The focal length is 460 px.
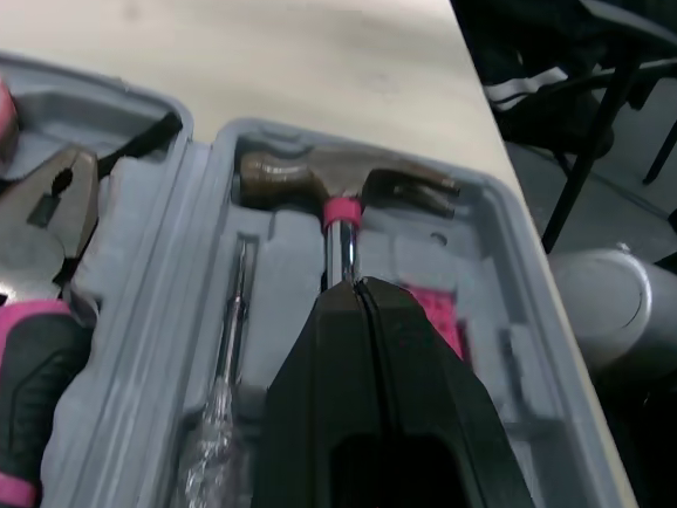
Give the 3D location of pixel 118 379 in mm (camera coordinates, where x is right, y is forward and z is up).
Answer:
(-52, 107, -30)

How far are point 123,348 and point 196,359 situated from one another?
1.8 cm

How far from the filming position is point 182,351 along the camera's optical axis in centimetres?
11.6

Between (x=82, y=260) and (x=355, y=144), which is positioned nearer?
(x=82, y=260)

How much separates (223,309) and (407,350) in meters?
0.071

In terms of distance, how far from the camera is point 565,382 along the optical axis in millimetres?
140

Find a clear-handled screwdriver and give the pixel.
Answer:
[225, 359]

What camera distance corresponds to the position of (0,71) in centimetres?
15.6

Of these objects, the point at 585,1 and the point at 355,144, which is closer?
the point at 355,144

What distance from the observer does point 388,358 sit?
67 millimetres

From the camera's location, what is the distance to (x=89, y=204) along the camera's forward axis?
13.7cm

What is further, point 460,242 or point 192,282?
point 460,242

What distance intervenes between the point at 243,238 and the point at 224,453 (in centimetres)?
6.4

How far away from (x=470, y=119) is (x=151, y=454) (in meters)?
0.207

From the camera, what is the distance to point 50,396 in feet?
0.326

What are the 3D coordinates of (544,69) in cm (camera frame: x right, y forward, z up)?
(37.1, 83.6, 33.3)

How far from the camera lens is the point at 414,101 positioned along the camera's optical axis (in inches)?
9.20

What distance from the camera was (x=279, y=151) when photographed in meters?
0.168
